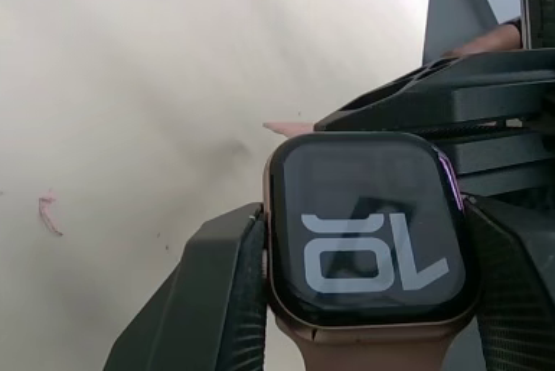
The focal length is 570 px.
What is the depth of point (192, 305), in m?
0.067
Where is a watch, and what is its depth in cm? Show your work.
Location: (371, 272)
Edges: (279, 324), (470, 317)
Apparent size = sqrt((470 - 279)^2 + (324 - 317)^2) = 191 px
True size ≈ 2.8 cm
Distance from the camera = focal length * true size / apparent size = 570 * 2.8 / 191 = 8.4 cm
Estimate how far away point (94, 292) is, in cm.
14.4
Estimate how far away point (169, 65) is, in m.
0.190
